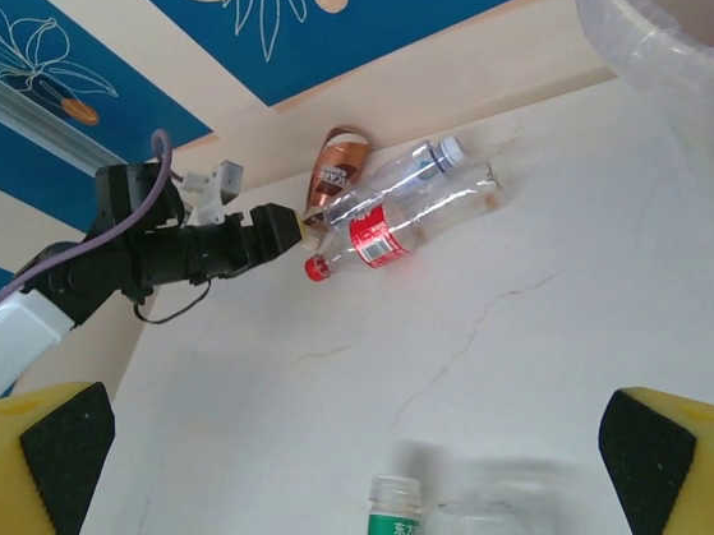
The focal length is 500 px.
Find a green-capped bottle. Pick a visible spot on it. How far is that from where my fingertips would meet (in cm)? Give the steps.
Where the fingertips would meet: at (355, 407), depth ≈ 9.4 cm
Green-capped bottle: at (392, 511), depth ≈ 38.1 cm
Forward = object depth − fingertip depth = 38.1 − 9.4 = 28.7 cm
Right of the fingertips ≈ 3.2 cm
Down from the fingertips ≈ 18.2 cm
Total distance = √(forward² + right² + down²) = √(28.7² + 3.2² + 18.2²) = 34.1 cm
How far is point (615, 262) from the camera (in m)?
0.41
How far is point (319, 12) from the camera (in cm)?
52.4
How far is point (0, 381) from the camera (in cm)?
40.0
